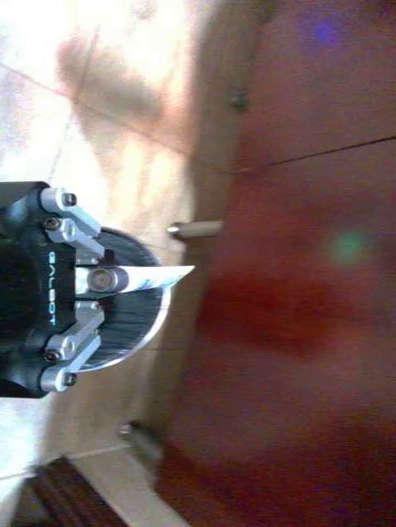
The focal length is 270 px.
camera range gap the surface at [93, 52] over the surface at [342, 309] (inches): 9.3
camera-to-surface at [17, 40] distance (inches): 23.5
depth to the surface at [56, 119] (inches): 25.5
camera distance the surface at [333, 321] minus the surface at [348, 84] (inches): -3.9
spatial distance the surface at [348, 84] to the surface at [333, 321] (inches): 19.0
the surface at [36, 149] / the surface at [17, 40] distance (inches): 9.1
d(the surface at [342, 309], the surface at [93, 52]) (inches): 30.0
